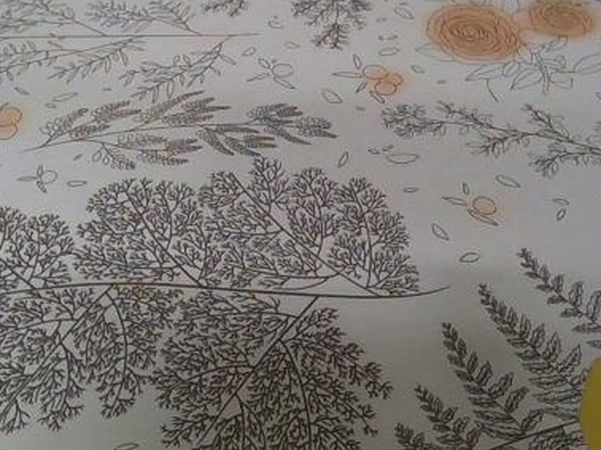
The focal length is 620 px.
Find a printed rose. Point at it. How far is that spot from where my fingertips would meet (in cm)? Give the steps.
Where the fingertips would meet: pixel (276, 392), depth ~ 9.3 cm
Printed rose: pixel (471, 32), depth ~ 26.7 cm
Forward = object depth - fingertip depth = 26.7 - 9.3 = 17.4 cm
Right of the fingertips ~ 8.6 cm
Down from the fingertips ~ -8.8 cm
Total distance = sqrt(forward**2 + right**2 + down**2) = sqrt(17.4**2 + 8.6**2 + (-8.8)**2) = 21.3 cm
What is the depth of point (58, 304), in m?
0.18
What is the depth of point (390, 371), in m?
0.17
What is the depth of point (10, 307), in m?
0.18
